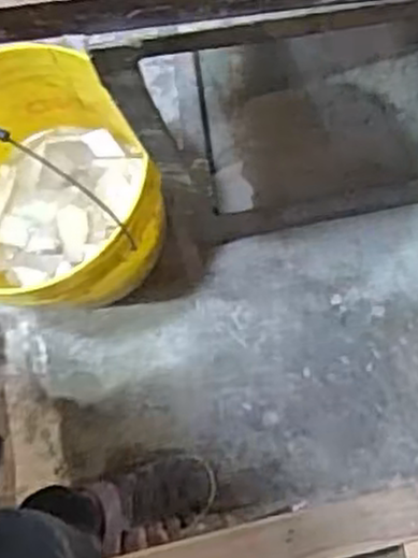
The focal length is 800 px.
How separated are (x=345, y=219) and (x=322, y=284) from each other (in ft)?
0.372

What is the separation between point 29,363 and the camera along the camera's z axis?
135.0cm

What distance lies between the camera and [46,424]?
52.65 inches

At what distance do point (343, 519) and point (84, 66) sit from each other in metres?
0.729

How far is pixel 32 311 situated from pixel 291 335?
0.419 meters

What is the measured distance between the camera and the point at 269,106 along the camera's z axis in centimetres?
135.9

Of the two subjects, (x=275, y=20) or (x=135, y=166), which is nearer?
(x=275, y=20)

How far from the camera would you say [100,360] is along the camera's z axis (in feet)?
4.434

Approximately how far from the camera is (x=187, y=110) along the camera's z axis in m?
1.350

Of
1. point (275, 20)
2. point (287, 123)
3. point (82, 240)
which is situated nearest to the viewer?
point (275, 20)

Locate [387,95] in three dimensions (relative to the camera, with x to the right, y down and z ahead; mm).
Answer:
(311, -319, 1355)

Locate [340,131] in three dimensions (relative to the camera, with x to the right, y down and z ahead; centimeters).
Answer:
(22.6, -25.3, 135.9)

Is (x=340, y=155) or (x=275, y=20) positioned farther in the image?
(x=340, y=155)

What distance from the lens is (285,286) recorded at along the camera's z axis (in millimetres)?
1325

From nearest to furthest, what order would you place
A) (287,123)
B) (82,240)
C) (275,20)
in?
(275,20) < (82,240) < (287,123)

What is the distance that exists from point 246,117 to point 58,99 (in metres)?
0.330

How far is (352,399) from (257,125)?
47.6 centimetres

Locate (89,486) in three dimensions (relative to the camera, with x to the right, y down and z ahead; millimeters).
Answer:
(-166, 290, 1256)

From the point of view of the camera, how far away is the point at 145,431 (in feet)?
4.325

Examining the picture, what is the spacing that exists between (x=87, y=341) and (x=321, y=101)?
555 millimetres

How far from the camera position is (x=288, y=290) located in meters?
1.324

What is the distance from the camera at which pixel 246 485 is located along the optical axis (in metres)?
1.292

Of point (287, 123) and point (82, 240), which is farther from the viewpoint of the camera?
point (287, 123)
